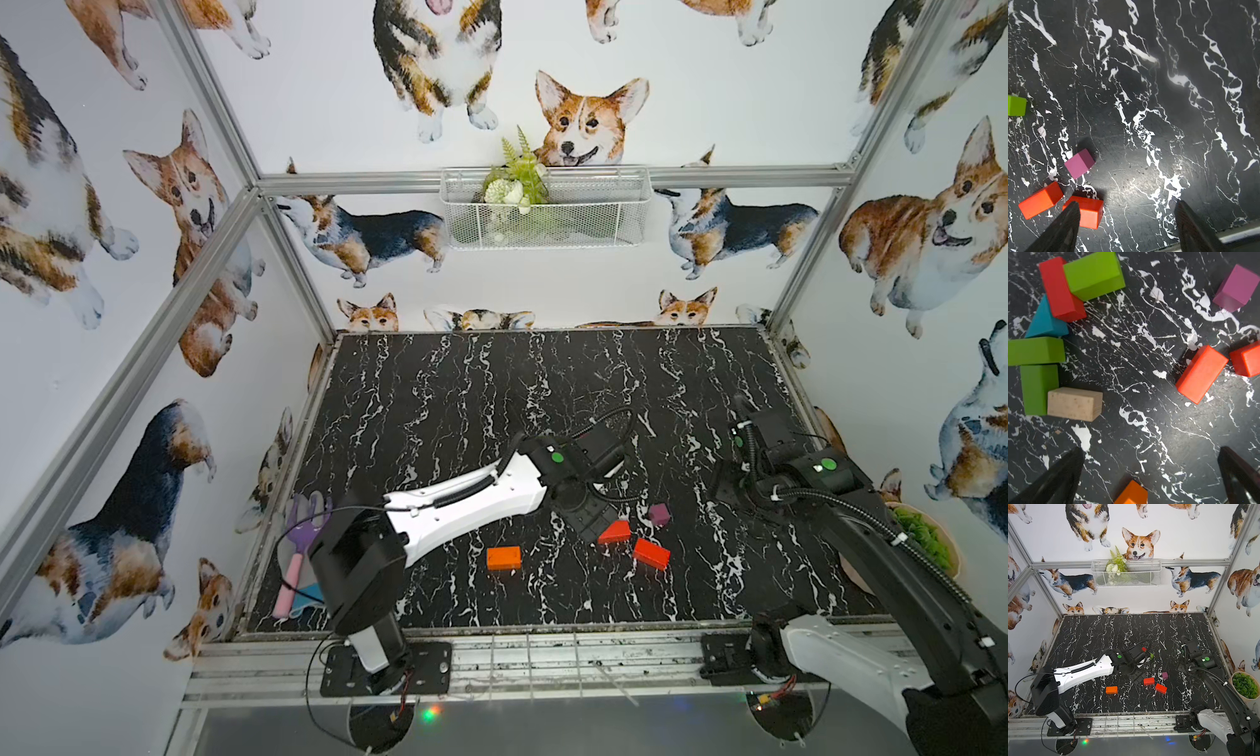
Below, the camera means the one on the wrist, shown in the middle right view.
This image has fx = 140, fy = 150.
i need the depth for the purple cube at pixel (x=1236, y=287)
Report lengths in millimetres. 146 millimetres
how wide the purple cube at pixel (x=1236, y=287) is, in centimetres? 3.2 centimetres
